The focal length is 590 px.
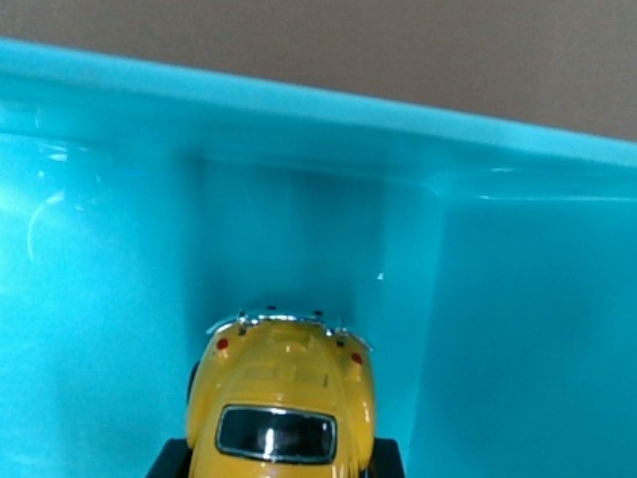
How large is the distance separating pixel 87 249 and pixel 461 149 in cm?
11.3

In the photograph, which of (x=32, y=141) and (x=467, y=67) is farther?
(x=467, y=67)

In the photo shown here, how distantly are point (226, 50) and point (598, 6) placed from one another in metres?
0.129

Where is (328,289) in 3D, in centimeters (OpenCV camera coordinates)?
(0.3, 1.6, 19.2)

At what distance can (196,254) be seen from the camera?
0.589 ft

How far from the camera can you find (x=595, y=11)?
7.98 inches

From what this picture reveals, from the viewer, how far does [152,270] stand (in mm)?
177

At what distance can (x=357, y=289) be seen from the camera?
0.194 meters

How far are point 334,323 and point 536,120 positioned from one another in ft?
0.322

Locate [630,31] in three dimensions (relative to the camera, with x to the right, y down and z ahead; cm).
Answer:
(11.0, -7.3, 20.8)

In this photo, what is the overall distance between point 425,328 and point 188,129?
0.110 m

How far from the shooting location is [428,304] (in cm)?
20.2

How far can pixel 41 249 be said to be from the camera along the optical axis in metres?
0.168

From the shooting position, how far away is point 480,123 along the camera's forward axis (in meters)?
0.103

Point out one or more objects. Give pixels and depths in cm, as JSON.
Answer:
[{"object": "yellow beetle car", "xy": [278, 389], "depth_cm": 13.6}]

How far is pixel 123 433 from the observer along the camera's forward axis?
0.594 ft

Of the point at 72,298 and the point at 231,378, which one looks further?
the point at 72,298

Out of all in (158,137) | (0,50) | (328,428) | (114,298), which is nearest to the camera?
(0,50)
